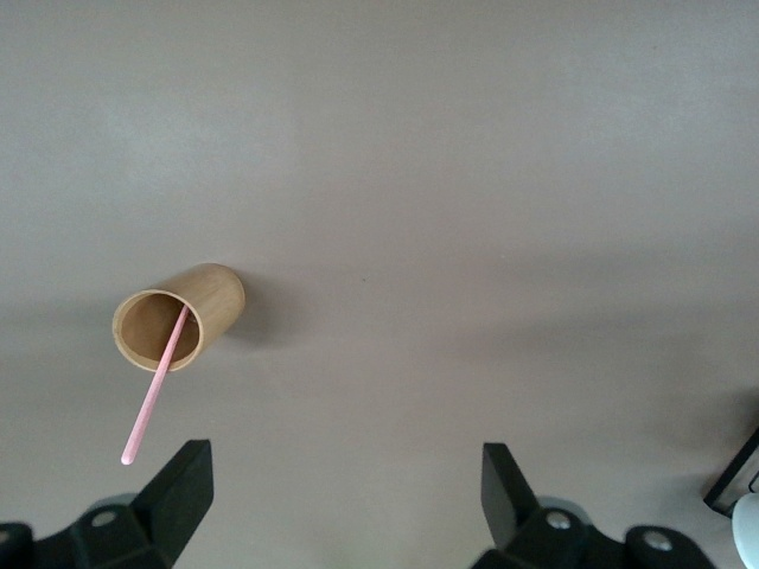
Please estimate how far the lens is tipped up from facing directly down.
13°
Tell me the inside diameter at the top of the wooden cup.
7.4cm
